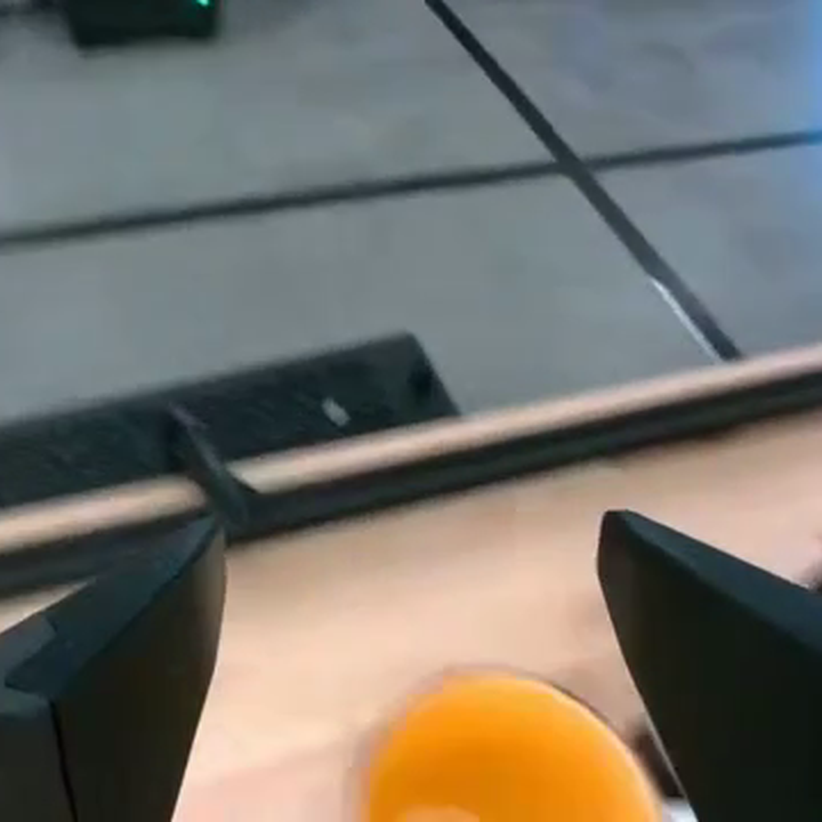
Prompt: to point at the yellow cup located at (498, 752) how must the gripper move in left right and up down
Measure in cm.
Response: 3.7 cm right and 11.3 cm down

Prompt: What forward distance along the gripper's pointing direction separates the fingertips from the yellow cup located at (498, 752)? Measure in cm.
Response: about 7.6 cm

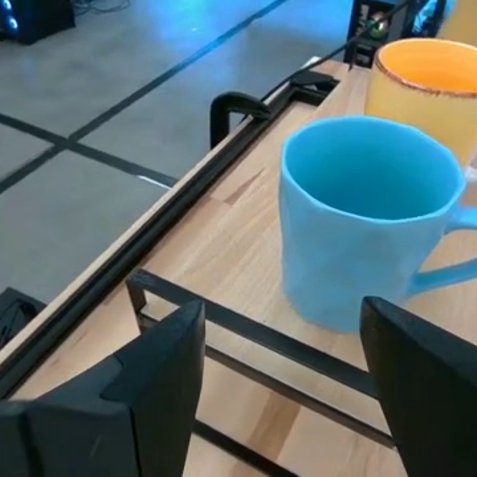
Prompt: to point at the blue mug located at (371, 187) how must the gripper move in left right and up down
Measure in cm.
Response: 6.4 cm right and 0.1 cm up

Prompt: What forward distance along the gripper's pointing direction separates the fingertips from the blue mug located at (371, 187)? Measure in cm.
Response: about 14.6 cm

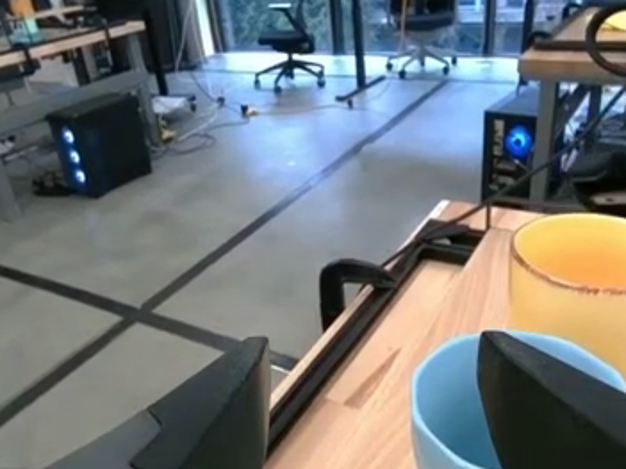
Prompt: What forward distance along the gripper's pointing direction separates the fingertips from the yellow cup located at (600, 291)? Measure in cm.
Response: about 16.2 cm

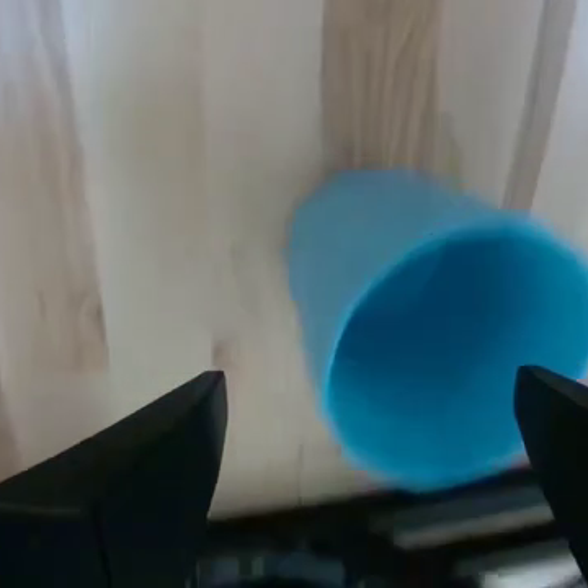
Prompt: What forward distance along the gripper's pointing direction separates the fingertips from the blue mug located at (448, 296)? Measure in cm.
Response: about 10.9 cm

